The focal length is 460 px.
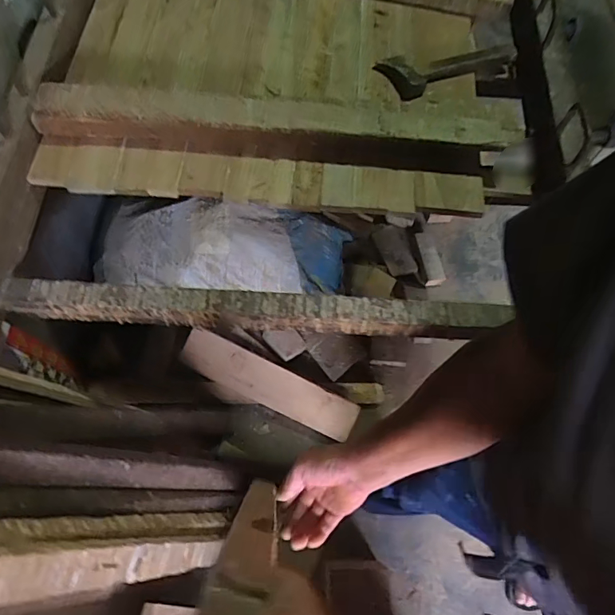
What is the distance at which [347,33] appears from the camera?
99.3 centimetres

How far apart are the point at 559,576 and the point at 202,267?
1.080 meters

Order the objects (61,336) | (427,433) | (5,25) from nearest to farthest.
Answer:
(427,433) → (5,25) → (61,336)

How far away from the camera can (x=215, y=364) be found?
1355 mm

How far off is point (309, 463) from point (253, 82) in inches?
29.68

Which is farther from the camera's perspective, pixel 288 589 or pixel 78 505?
pixel 78 505

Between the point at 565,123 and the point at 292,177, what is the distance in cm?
51.1

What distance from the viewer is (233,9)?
3.302 feet

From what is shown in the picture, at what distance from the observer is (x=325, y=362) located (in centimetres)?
139.1

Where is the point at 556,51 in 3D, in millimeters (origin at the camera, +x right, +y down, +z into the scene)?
(490, -504, 899)

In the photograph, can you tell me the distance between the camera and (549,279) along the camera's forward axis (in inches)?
13.27

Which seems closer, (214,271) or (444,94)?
(444,94)

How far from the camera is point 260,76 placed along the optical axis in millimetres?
925

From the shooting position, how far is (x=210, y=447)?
1.332 meters

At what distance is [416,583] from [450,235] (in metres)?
1.051

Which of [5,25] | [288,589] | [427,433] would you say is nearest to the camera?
[288,589]

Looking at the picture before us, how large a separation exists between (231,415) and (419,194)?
865mm

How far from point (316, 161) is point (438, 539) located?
1096 mm

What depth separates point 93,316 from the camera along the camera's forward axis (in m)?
0.872

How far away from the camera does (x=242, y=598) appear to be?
37.0 cm

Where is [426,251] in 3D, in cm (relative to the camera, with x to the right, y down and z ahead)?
(39.9, -18.7, 154.1)

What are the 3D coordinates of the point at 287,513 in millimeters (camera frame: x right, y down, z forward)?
(-27, 283, 634)

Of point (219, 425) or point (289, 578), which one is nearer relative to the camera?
point (289, 578)
